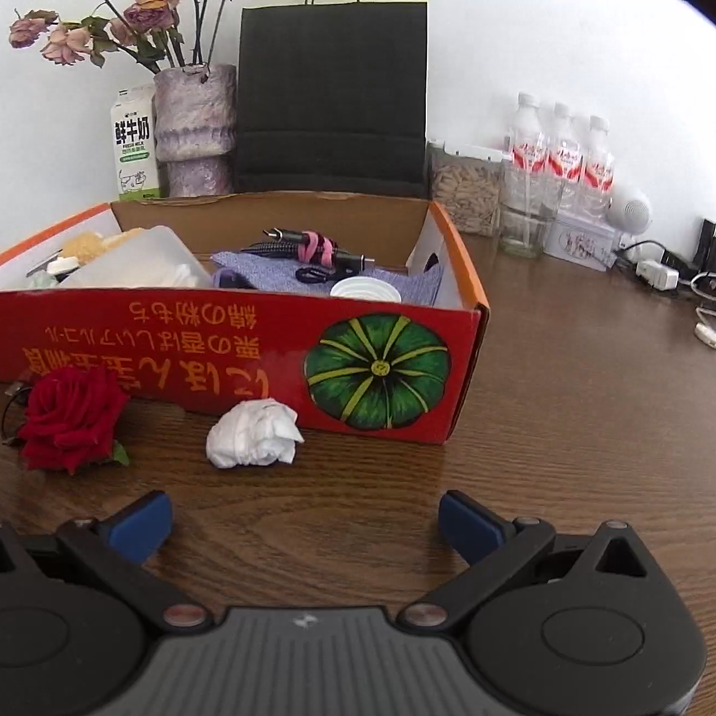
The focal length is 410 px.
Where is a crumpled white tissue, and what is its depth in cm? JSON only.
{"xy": [254, 436], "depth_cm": 16.4}
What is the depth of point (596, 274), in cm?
42.3
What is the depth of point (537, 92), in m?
0.418
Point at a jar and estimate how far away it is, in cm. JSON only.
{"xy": [465, 187], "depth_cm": 46.3}
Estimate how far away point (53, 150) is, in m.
0.624
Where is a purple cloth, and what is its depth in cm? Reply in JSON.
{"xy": [274, 271], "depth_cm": 25.1}
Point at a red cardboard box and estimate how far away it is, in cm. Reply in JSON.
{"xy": [206, 352], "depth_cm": 17.5}
